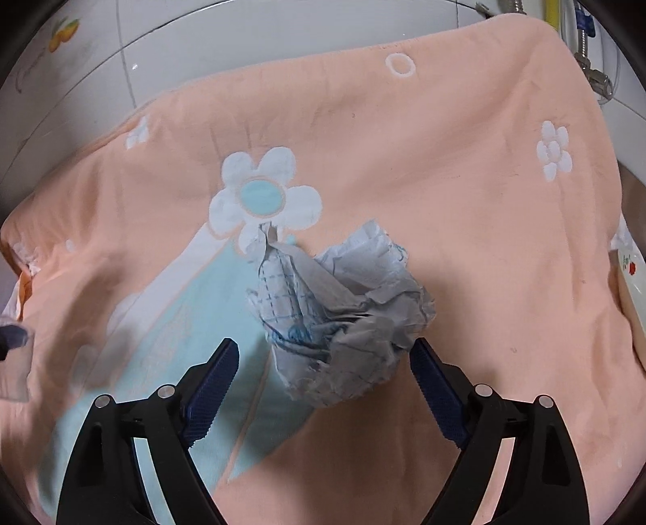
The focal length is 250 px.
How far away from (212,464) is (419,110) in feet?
0.859

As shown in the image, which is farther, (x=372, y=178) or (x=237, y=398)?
(x=372, y=178)

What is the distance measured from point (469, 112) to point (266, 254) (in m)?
0.173

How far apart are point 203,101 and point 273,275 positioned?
0.164 m

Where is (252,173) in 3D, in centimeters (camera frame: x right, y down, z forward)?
(-5.9, -8.5, 19.0)

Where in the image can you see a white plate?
[630, 282]

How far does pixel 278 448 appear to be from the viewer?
0.332 feet

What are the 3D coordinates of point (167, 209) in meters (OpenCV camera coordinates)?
(-0.145, -0.062, 0.195)

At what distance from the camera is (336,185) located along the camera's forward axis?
0.607ft

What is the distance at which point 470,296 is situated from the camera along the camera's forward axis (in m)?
0.140

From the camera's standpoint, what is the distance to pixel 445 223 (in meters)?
0.162

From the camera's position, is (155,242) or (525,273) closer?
(525,273)

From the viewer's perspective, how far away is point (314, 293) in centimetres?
11.5

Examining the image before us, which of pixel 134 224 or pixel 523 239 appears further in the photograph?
pixel 134 224

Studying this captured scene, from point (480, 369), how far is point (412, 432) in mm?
52

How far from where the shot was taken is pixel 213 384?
0.273 feet

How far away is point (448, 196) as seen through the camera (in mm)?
159

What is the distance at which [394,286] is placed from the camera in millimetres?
111
